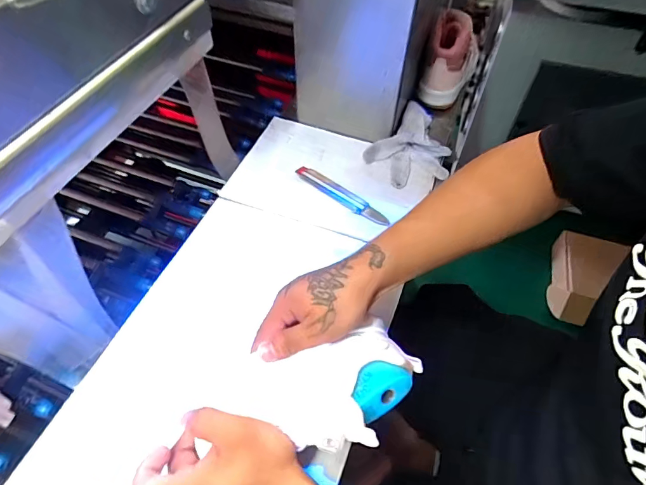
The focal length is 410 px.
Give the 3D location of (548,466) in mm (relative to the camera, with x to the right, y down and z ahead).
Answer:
(195, 194, 351)

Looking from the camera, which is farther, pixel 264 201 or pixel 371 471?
pixel 371 471

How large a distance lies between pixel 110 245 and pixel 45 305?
226mm

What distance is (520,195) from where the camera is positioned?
15.22 inches

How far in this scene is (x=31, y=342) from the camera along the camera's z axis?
0.412 metres

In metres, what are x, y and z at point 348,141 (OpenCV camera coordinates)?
(0.044, -0.172, 0.690)

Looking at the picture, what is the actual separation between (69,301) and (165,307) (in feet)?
0.367

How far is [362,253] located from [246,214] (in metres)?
0.260

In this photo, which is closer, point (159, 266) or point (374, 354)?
point (374, 354)

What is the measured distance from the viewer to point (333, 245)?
56.8 centimetres

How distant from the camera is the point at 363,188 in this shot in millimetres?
624

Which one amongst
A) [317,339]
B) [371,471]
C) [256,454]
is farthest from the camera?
[371,471]

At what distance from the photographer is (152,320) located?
504mm

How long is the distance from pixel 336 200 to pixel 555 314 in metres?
1.074

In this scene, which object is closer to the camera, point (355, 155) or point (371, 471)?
point (355, 155)

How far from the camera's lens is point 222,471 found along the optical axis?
1.048ft

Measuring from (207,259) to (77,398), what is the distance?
0.216 m

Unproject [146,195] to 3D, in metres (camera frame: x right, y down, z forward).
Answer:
(-0.290, -0.077, 0.672)

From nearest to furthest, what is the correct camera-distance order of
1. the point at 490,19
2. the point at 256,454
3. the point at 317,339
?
1. the point at 256,454
2. the point at 317,339
3. the point at 490,19

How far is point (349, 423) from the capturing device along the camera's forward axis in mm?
349

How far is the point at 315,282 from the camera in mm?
387

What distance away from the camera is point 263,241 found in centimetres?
58.6

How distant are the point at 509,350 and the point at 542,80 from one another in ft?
2.879
